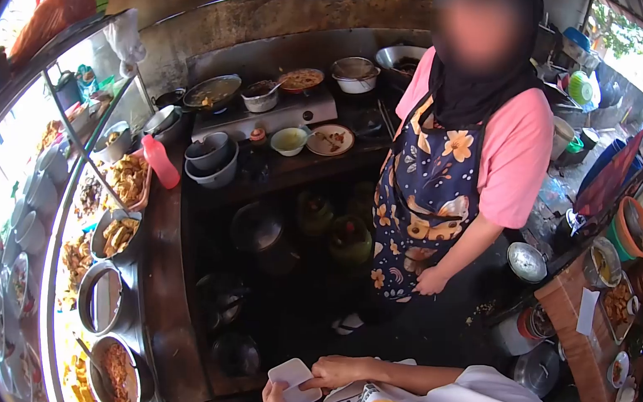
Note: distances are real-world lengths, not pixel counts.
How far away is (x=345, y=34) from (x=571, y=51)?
238.6cm

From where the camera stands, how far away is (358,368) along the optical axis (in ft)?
1.20

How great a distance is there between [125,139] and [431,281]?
140.2cm

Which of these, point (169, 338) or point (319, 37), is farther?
point (319, 37)

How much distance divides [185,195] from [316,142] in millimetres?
589

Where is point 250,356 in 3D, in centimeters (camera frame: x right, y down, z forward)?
(-37.1, 76.7, 107.1)

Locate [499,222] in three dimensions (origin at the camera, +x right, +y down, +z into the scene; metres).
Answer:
(0.393, 0.049, 0.469)

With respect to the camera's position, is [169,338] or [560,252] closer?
[169,338]

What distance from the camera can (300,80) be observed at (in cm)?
120.5

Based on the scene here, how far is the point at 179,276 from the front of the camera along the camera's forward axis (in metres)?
0.67

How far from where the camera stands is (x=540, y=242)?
4.695ft

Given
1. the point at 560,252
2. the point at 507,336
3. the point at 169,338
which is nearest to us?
the point at 169,338

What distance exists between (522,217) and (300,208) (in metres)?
1.30

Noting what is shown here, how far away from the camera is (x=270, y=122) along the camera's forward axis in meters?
1.14

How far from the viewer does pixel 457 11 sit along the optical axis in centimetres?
31.1

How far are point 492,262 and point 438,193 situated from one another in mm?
1285

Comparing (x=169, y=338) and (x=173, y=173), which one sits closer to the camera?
(x=169, y=338)

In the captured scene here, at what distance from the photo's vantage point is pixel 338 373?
0.37 m

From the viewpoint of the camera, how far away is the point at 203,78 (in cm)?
127.0

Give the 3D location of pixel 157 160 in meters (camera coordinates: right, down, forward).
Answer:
(-0.610, -0.144, 0.798)

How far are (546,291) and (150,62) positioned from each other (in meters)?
2.31

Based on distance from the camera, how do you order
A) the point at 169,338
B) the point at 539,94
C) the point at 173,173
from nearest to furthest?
the point at 539,94, the point at 169,338, the point at 173,173

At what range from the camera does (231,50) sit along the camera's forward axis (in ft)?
3.95
